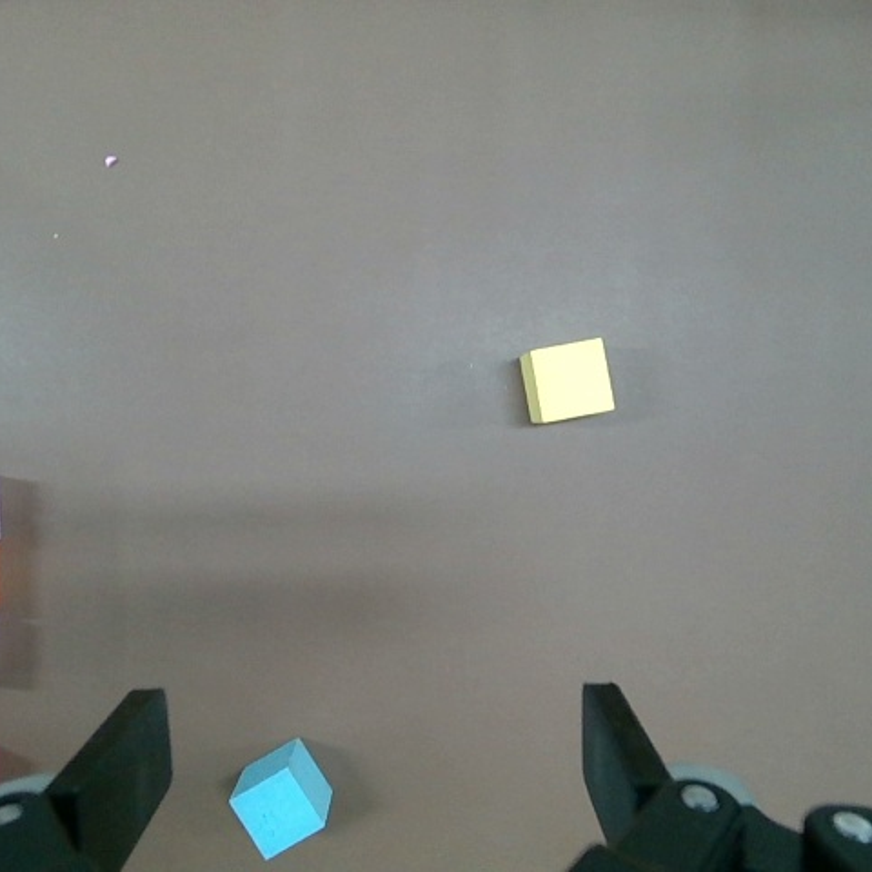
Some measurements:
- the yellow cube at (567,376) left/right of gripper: right
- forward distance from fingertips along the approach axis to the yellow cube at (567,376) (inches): 16
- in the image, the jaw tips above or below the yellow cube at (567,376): below
